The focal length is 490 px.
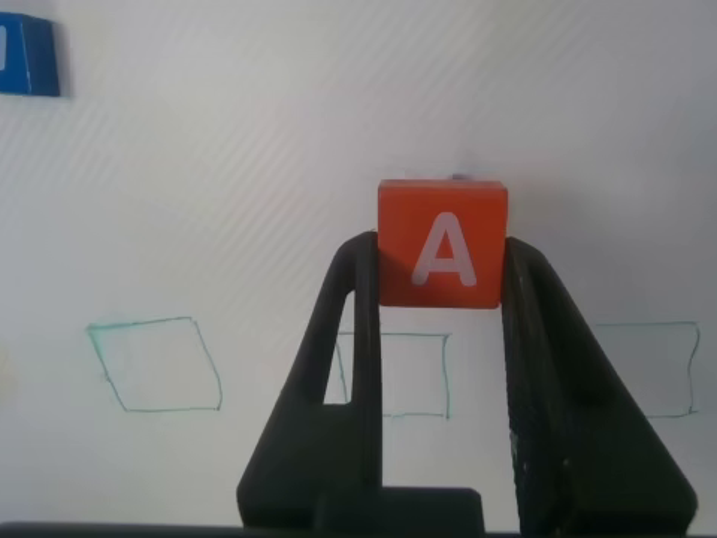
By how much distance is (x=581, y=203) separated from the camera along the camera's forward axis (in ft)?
0.624

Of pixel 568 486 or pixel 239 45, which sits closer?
pixel 568 486

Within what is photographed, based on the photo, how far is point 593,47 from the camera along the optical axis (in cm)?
17.4

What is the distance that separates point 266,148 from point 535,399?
0.162m

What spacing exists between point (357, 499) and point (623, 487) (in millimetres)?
36

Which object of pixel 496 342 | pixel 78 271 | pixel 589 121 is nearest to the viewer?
pixel 589 121

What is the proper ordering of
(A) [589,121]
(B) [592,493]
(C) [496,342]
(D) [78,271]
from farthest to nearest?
1. (D) [78,271]
2. (C) [496,342]
3. (A) [589,121]
4. (B) [592,493]

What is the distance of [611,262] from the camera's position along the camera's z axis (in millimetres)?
195

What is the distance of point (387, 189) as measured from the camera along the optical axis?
114 mm

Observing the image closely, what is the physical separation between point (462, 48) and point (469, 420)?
0.536 ft

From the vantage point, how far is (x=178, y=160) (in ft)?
0.706

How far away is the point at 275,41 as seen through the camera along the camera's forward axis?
194mm

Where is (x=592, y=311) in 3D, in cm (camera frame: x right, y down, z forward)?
(10.2, 1.8, 20.2)

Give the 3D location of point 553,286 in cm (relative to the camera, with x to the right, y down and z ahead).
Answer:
(4.1, 0.4, 10.0)

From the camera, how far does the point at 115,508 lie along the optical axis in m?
0.282

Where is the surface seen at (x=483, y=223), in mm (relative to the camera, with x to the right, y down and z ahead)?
(29, -11, 110)

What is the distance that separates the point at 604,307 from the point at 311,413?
0.167 meters

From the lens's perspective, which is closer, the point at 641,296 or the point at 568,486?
the point at 568,486

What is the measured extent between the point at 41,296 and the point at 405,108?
0.197m

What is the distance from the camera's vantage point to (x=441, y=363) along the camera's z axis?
0.221 m

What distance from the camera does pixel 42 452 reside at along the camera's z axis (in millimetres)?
278

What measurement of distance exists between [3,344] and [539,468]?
279 millimetres

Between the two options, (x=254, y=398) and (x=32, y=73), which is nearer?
(x=32, y=73)
